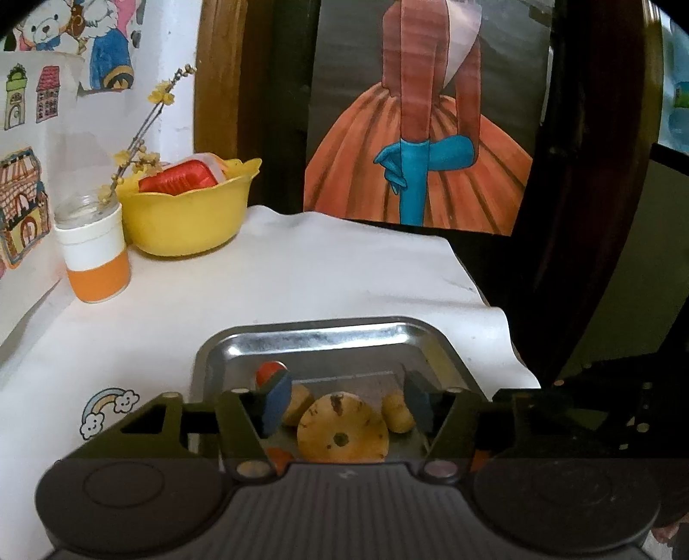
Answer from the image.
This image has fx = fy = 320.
Of the spot at pixel x=414, y=68 and the spot at pixel x=360, y=255, which sits deeper in the scene? Tell me briefly. Answer: The more distant is the spot at pixel x=414, y=68.
What's the z-distance of the spot at pixel x=217, y=335 from the camera (inches)? Tell me briefly. Answer: I'd estimate 9.6 inches.
Tell me how far into the scene the spot at pixel x=105, y=262 sits, measured from the camera. Give it in inches. Tell me briefly. Answer: Roughly 10.2 inches from the viewpoint.
Give the depth of the spot at pixel x=299, y=239 relative to the camera. Give it in inches. Tell me briefly. Answer: That's 17.4 inches.
Looking at this photo, what's the depth of the spot at pixel x=262, y=57 (inches)? Tell me briefly. Answer: The camera is 18.8 inches from the spot at pixel x=262, y=57.
